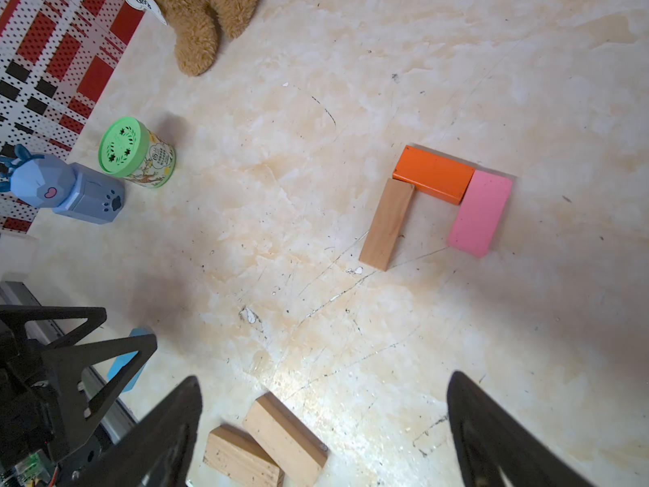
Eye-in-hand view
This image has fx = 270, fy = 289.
Measured from the camera, the spot at pixel (510,370) is 206 mm away.
The spot at pixel (238,309) lies at roughly 282 mm from the camera.
The distance from the camera to the spot at pixel (79,18) is 425 mm.
The spot at pixel (484,205) has a depth from the camera of 218 mm.
